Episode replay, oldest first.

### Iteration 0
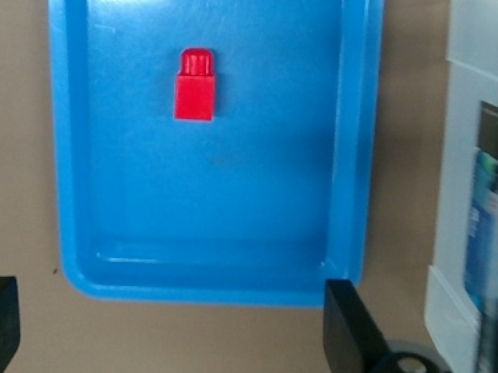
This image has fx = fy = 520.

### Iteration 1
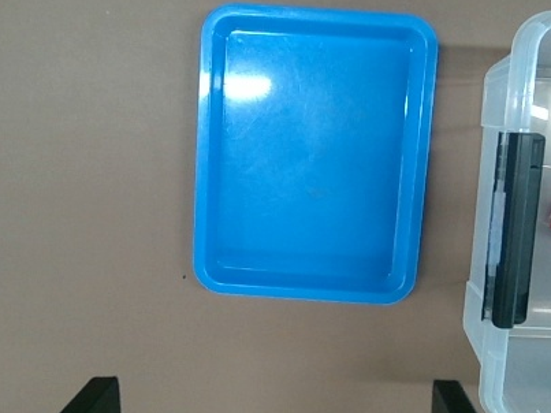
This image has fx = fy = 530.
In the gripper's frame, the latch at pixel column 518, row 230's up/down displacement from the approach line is 0.7 inches up.
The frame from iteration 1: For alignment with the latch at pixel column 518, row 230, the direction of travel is right.
